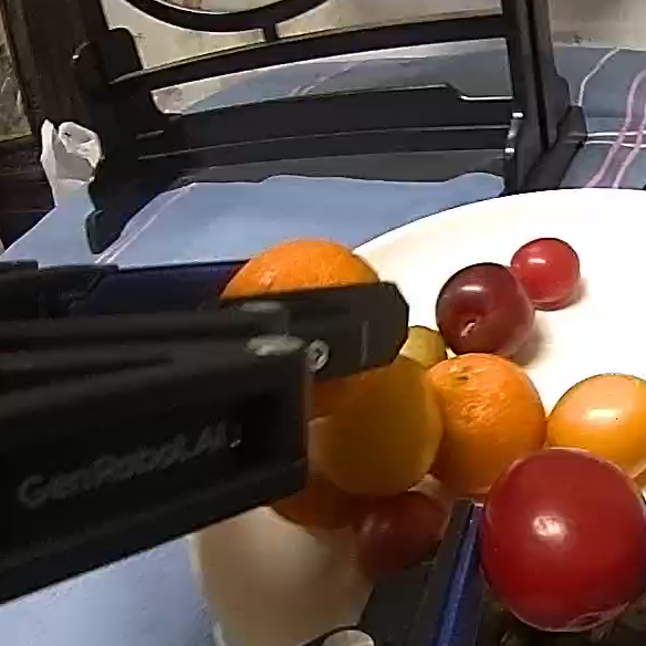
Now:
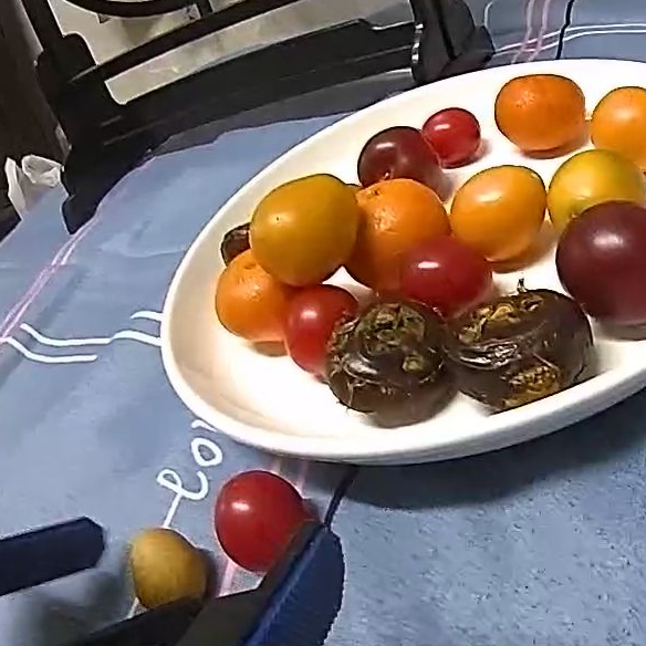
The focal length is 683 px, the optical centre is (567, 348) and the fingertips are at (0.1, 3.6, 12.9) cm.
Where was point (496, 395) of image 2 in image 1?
out of view
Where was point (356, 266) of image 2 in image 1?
[436, 466]
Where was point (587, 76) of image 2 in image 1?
out of view
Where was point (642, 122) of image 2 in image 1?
out of view
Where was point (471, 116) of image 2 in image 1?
[570, 251]
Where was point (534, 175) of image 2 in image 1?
out of view
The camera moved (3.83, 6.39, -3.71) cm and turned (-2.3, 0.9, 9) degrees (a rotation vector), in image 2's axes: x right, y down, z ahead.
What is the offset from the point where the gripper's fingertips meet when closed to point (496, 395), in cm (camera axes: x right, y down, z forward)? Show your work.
In image 1: out of view, so can't triangulate
Depth by eye: about 18.7 cm
Right of the camera = (x - centre x) * depth / focal length = (496 - 567) * 18.7 / 683 = -1.9 cm
Down from the camera = (y - centre y) * depth / focal length = (395 - 348) * 18.7 / 683 = 1.3 cm
From the fingertips = (right, down, depth) - fingertips = (-1.9, 1.3, 18.7) - (0.1, 3.6, 12.9) = (-2.0, -2.3, 5.8) cm
If I closed now, would that point be between the fingertips? no
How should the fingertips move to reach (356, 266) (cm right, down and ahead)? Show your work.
In image 1: (436, 466)
Lens distortion: small
Corrected for the turn = (436, 466) rotated by (2.3, -0.9, -9) degrees = (444, 458)
Parallax in y = 458 - 266 = 192 px
Pixels from centre = 458 - 348 = 110 px
Depth = (focal length * move down - pixels from centre * move ahead) / parallax = (683 * 6.39 - 110 * (-3.71)) / 192 = (4364.37 - (-408.1)) / 192 = 4772.47 / 192 = 24.9 cm
Right of the camera: about -7.9 cm
Down from the camera: about -3.1 cm
From the fingertips = (right, down, depth) - fingertips = (-7.9, -3.1, 24.9) - (0.1, 3.6, 12.9) = (-8.0, -6.7, 12.0) cm
If I closed now, would that point be between the fingertips? no
